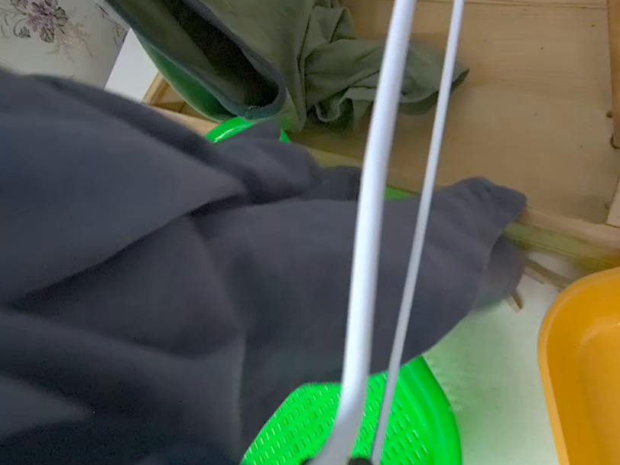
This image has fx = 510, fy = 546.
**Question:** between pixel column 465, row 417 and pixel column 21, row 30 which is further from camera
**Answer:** Pixel column 21, row 30.

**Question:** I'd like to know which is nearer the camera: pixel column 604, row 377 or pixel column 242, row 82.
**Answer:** Pixel column 604, row 377.

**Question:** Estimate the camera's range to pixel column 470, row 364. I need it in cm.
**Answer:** About 40.2 cm.

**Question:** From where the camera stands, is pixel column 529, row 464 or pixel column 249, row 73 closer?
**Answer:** Pixel column 529, row 464.

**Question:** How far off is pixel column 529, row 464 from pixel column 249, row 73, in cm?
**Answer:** About 35.8 cm.

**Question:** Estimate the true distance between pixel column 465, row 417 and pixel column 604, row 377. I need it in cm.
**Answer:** About 10.0 cm.

